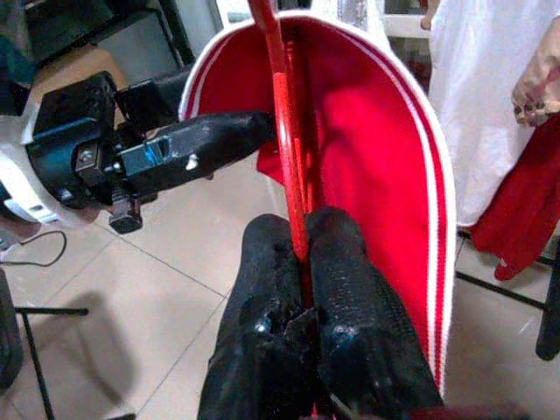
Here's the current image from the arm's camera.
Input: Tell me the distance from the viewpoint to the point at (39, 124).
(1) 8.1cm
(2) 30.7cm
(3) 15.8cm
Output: 3
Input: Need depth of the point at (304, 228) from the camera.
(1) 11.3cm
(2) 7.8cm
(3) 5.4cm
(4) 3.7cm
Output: 2
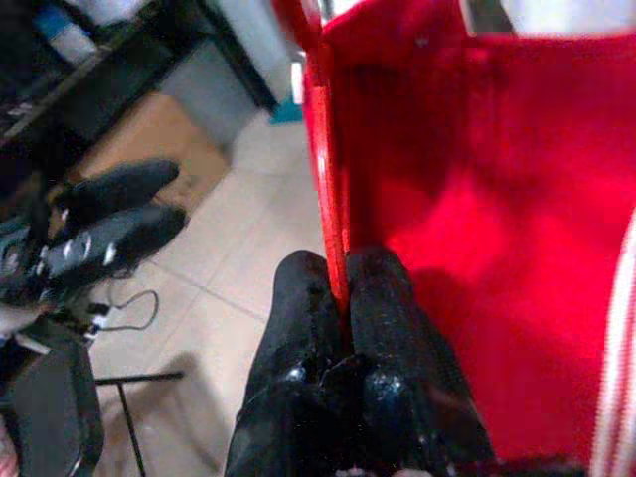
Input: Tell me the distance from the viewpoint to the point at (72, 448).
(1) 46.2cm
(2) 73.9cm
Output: 2
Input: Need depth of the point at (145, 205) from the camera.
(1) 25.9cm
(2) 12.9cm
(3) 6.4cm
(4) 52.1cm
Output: 1
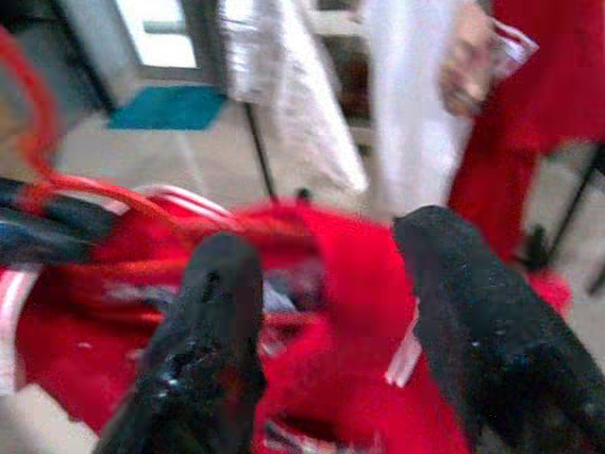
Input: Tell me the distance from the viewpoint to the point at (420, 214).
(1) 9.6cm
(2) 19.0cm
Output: 1
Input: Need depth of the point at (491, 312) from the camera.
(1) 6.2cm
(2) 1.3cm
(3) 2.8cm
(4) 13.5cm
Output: 1
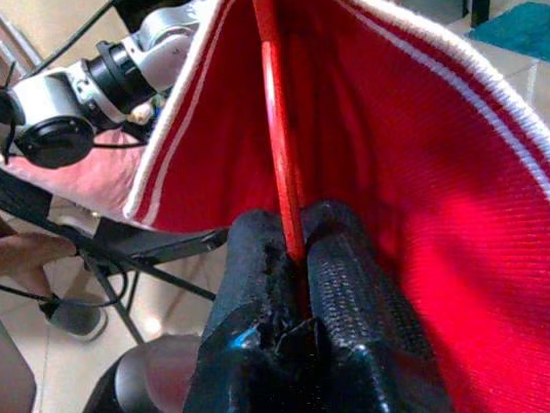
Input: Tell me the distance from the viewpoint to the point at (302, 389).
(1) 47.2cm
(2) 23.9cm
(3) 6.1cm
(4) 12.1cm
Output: 3
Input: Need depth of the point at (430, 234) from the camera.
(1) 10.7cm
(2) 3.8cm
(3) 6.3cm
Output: 1
